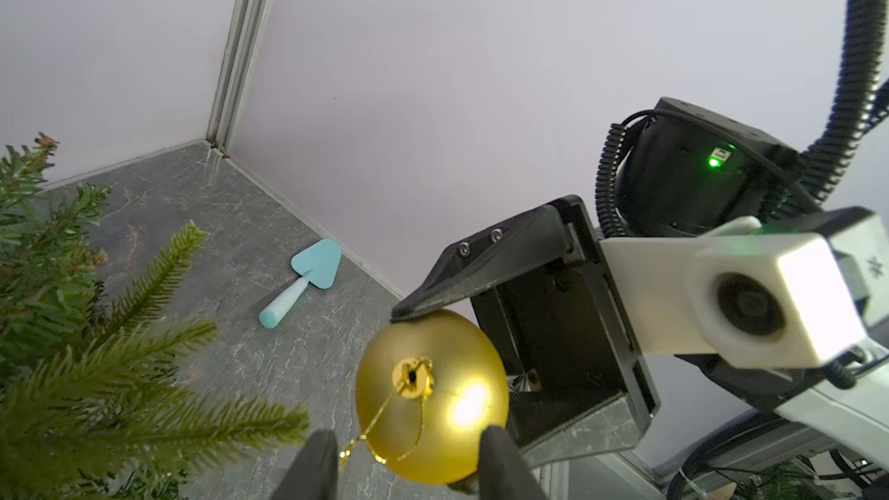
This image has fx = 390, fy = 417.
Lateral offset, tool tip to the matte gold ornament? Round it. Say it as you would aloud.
right one centimetre
